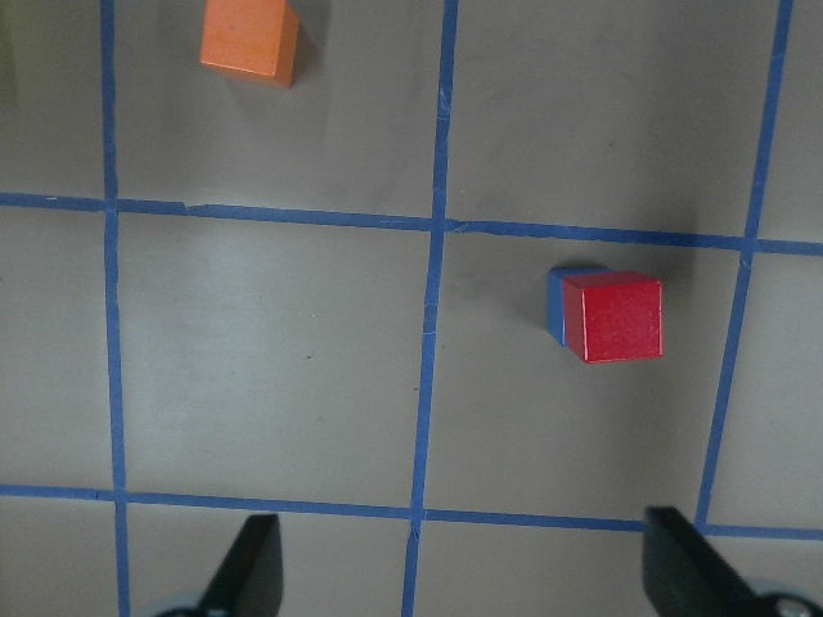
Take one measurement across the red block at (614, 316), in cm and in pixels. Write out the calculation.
Physical size ≈ 6.1 cm
Edges: (565, 318), (661, 316)
Size in the image = √((661 - 565)² + (318 - 316)²) = 96 px
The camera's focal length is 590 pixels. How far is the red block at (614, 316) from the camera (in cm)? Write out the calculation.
Distance from the camera = focal length · physical size / size in the image = 590 · 6.1 / 96 = 37.5 cm
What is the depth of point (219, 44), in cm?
37.9
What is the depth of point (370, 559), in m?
0.504
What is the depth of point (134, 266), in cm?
45.4
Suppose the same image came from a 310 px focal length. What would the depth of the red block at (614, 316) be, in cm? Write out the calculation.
Distance from the camera = focal length · physical size / size in the image = 310 · 6.1 / 96 = 19.7 cm
